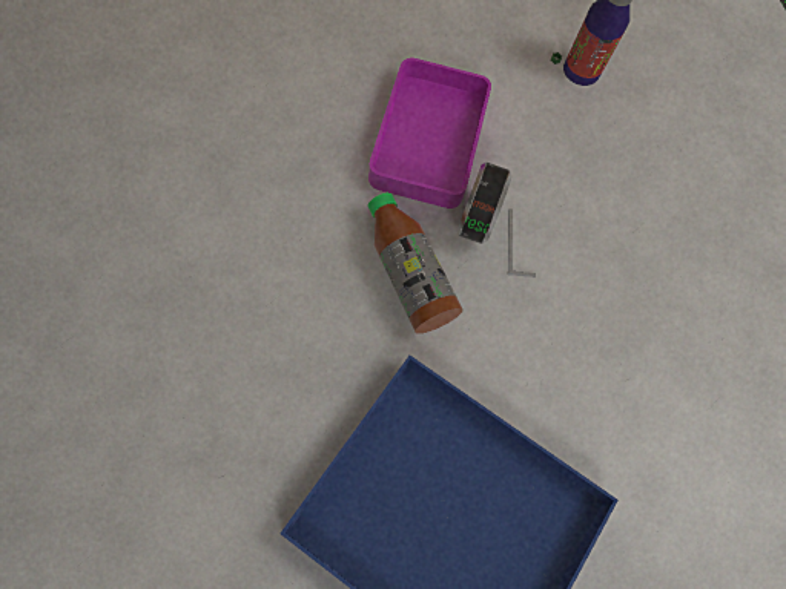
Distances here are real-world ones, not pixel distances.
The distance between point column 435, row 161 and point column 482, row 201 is 12.8 centimetres.
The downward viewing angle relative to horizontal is 68 deg.
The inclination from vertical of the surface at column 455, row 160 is 90 deg.
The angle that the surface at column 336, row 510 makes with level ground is 0 deg.
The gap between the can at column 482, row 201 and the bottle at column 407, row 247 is 3.5 centimetres.
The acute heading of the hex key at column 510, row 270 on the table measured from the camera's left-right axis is 86 deg.
